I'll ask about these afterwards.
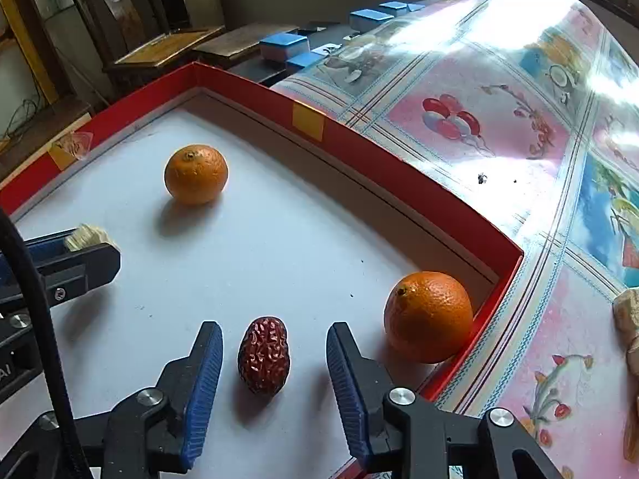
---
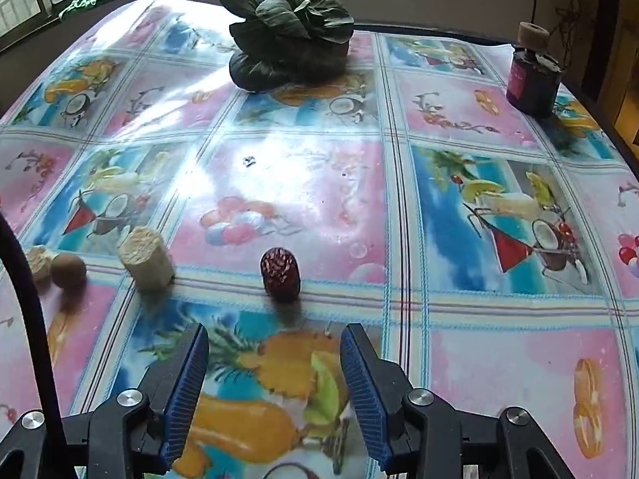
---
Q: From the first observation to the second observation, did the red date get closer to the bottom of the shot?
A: no
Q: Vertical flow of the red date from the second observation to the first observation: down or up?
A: down
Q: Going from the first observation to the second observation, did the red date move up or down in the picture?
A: up
